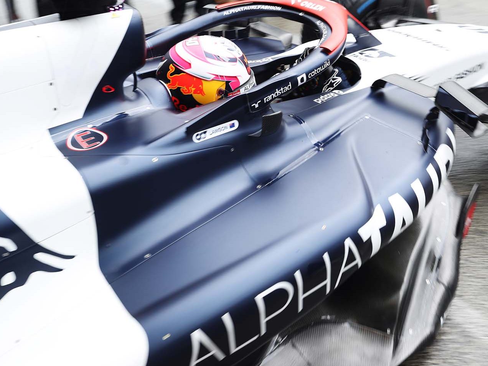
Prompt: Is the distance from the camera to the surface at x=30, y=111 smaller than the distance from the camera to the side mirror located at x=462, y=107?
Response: yes

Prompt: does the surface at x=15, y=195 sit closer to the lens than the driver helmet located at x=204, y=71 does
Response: yes

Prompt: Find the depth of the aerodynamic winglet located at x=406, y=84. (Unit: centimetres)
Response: 218 centimeters

